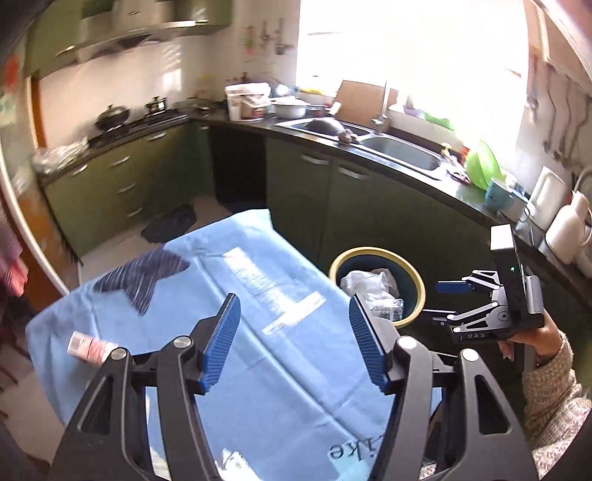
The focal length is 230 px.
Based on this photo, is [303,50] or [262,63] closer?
[303,50]

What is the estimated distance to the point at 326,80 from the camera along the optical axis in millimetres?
1259

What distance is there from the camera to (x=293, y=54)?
3.958 ft

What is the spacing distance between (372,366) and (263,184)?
123.0 cm

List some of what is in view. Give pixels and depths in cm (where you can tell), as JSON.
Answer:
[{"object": "double sink", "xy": [403, 154], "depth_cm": 97.1}, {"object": "blue cup", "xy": [498, 192]}, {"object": "light blue cloth", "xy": [259, 370], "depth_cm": 28.4}, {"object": "small pink packet", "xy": [91, 346]}, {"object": "dark counter", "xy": [424, 180], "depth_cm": 62.1}, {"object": "dark mat", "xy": [170, 222], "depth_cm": 167.7}]

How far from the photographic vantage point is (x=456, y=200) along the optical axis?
556 mm

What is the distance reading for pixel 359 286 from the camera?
50.7cm

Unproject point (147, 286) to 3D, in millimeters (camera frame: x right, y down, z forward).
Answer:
(-283, 86, 368)

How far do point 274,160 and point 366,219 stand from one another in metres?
0.531

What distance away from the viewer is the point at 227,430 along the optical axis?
21.1 cm

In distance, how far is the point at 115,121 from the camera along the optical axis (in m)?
1.122

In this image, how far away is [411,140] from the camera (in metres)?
1.007

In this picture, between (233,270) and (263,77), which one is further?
(263,77)

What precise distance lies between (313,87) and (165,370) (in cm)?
165.7

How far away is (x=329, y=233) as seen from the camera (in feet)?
3.437

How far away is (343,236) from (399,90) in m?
0.895

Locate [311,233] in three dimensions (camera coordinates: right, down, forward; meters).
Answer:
(0.089, -0.043, 1.140)

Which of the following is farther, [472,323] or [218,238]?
[218,238]
